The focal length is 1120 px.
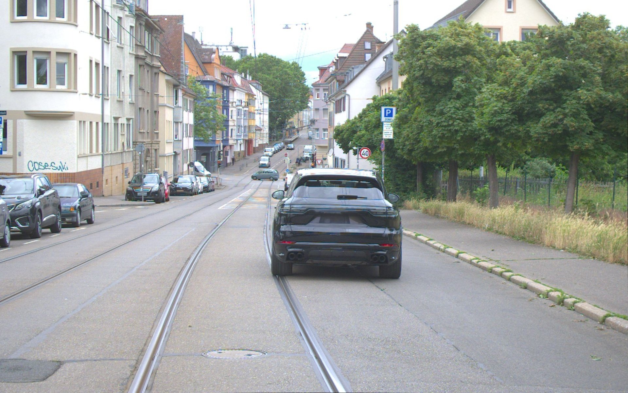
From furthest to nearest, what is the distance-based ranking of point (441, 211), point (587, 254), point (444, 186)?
point (444, 186), point (441, 211), point (587, 254)

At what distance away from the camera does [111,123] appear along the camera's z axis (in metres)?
64.6

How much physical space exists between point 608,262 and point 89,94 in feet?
135

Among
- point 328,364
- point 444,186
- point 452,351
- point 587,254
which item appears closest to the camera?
point 328,364

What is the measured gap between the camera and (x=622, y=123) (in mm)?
25044

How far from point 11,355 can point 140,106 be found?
6705 cm

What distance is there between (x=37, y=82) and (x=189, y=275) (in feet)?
131

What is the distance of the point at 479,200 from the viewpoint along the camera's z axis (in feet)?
137

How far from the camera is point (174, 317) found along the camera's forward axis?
12.3 meters

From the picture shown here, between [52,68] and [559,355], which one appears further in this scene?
[52,68]

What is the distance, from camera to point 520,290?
16567 millimetres

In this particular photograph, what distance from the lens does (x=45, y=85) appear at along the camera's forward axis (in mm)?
54840

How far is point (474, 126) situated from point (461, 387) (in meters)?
24.1

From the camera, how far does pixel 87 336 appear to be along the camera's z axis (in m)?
11.0

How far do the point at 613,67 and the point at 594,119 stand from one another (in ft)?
7.97

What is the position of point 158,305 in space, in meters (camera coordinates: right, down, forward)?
(-1.81, 1.32, 13.21)

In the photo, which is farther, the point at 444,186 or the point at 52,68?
the point at 52,68

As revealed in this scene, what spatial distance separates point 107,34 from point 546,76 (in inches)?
1642

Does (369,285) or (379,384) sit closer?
(379,384)

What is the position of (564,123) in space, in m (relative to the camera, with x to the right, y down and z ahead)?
(5.49, -1.48, 24.38)

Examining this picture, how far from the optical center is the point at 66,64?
55.4 metres

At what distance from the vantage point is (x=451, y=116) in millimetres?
32571

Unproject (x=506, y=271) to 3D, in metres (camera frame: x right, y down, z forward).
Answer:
(3.29, 1.33, 18.95)
